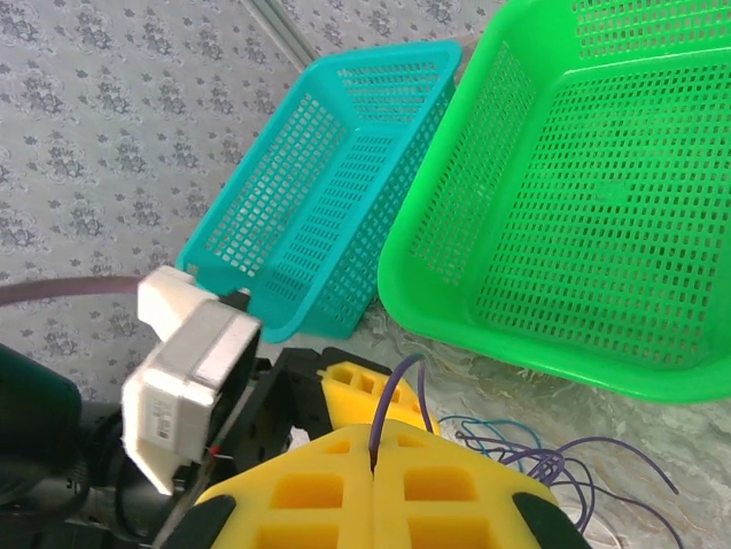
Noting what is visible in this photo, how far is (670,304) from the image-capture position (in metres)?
0.319

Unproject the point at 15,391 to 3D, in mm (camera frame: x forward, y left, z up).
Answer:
(167, 131, -44)

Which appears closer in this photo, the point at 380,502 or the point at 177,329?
the point at 380,502

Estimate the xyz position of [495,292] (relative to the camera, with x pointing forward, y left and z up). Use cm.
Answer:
(40.6, -11.8, -1.6)

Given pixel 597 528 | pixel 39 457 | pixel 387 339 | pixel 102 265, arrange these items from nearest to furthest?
1. pixel 39 457
2. pixel 597 528
3. pixel 387 339
4. pixel 102 265

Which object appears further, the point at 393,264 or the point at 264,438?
the point at 393,264

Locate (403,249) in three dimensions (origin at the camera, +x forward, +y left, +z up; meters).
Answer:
(0.371, -0.031, 0.020)

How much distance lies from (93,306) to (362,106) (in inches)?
19.82

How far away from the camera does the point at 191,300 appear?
164 millimetres

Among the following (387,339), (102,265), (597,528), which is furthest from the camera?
(102,265)

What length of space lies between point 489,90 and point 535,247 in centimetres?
15.8

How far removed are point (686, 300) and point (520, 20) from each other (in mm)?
304

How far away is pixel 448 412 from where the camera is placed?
15.02 inches

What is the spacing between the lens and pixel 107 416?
0.205 m

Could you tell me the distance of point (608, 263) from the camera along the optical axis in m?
0.358

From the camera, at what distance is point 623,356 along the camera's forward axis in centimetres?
32.2

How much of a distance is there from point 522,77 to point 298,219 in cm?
33.0

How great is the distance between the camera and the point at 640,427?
300mm

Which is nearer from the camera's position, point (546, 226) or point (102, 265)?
point (546, 226)

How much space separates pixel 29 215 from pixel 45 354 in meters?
0.202

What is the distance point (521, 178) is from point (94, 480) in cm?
41.6

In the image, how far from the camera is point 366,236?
16.81 inches

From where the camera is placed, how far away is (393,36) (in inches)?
28.37
